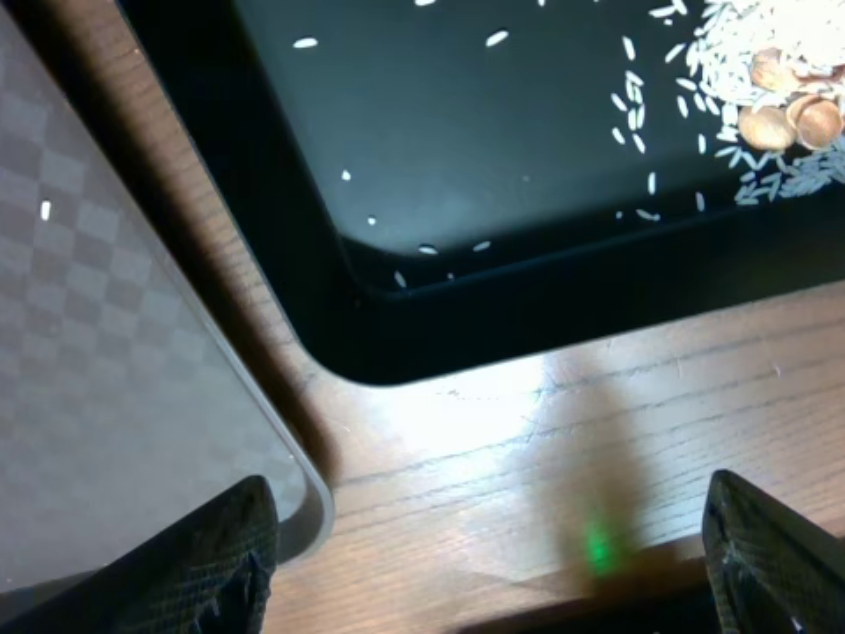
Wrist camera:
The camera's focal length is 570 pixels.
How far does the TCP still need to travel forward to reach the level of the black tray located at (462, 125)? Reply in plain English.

To be level with the black tray located at (462, 125), the gripper must still advance 0.113 metres.

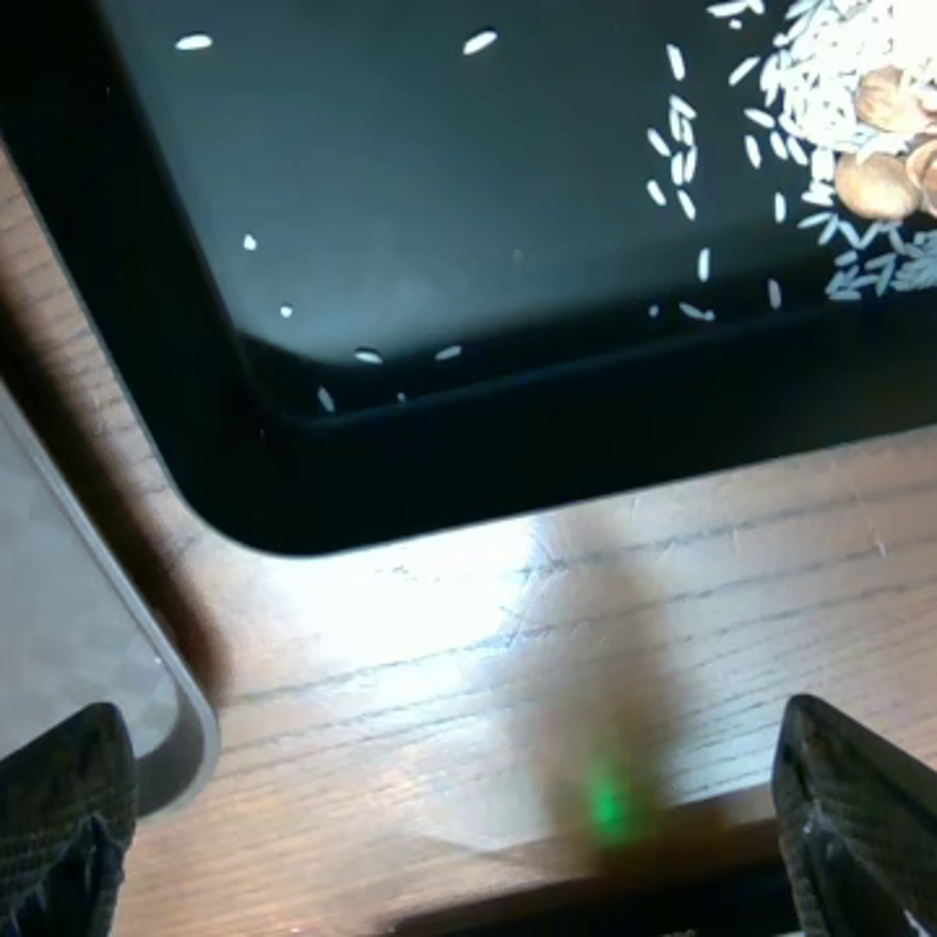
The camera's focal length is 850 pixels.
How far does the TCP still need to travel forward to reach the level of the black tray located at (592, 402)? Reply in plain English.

To be level with the black tray located at (592, 402), the gripper must still advance 0.107 metres.

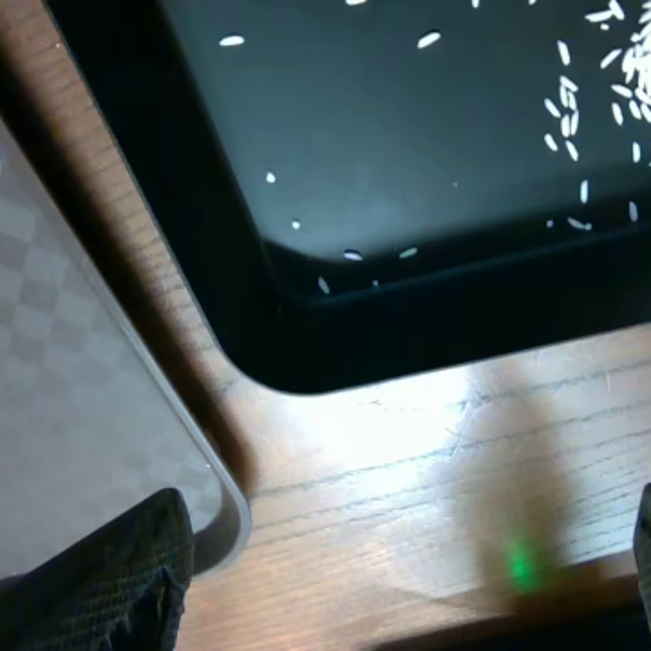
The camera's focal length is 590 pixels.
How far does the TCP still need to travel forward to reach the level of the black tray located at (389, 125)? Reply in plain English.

To be level with the black tray located at (389, 125), the gripper must still advance 0.113 metres.

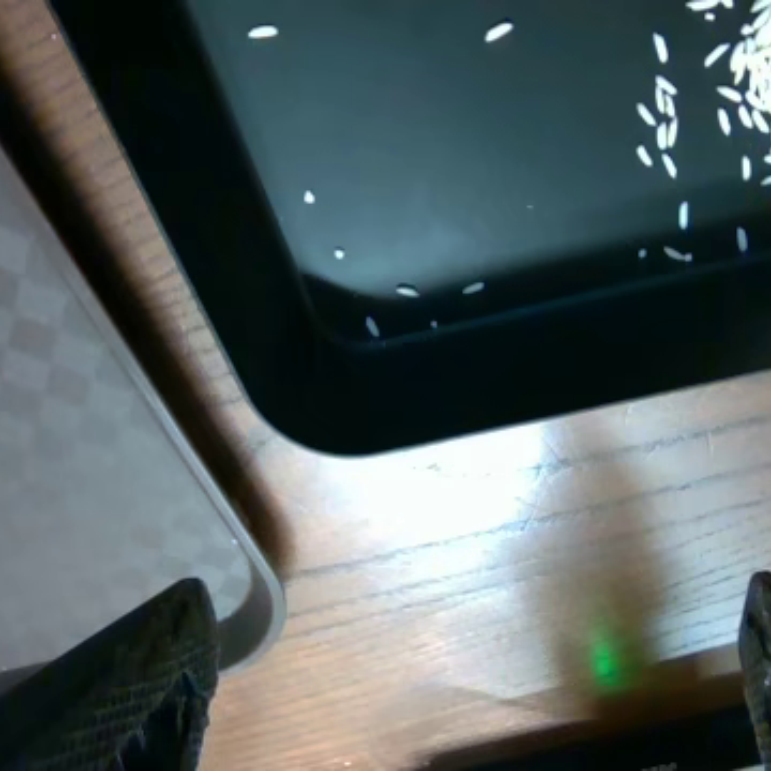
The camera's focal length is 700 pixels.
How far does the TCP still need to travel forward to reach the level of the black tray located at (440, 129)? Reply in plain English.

To be level with the black tray located at (440, 129), the gripper must still advance 0.112 metres.

